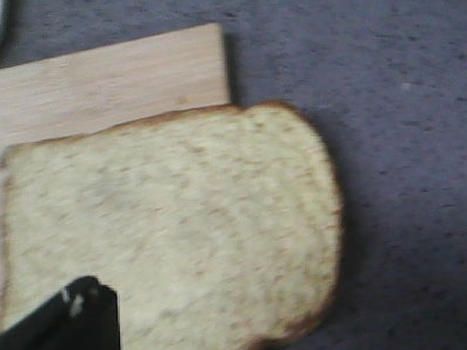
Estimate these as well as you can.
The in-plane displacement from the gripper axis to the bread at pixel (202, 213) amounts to 41mm left and 40mm down.
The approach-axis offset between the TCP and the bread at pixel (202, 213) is 126mm.
